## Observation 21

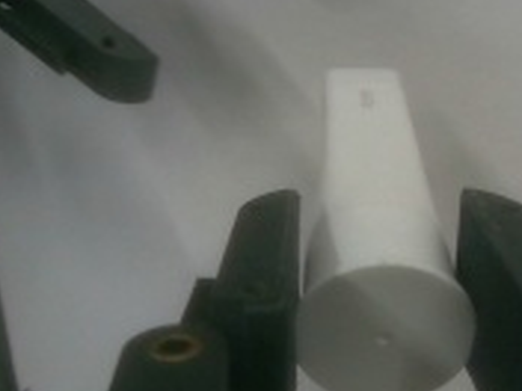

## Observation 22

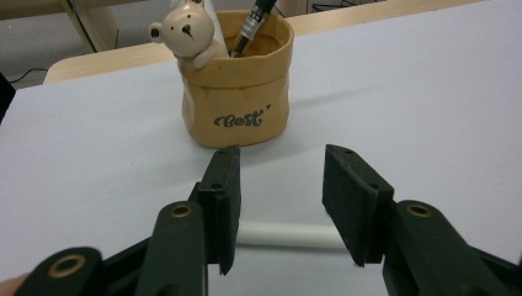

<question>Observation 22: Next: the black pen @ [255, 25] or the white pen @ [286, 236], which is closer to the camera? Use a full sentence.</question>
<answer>When the black pen @ [255, 25] and the white pen @ [286, 236] are compared by distance to the camera, the closer is the white pen.</answer>
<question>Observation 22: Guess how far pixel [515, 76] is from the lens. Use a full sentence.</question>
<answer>The z-distance from the camera to pixel [515, 76] is 260 millimeters.</answer>
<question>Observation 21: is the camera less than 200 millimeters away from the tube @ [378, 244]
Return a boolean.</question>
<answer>true</answer>
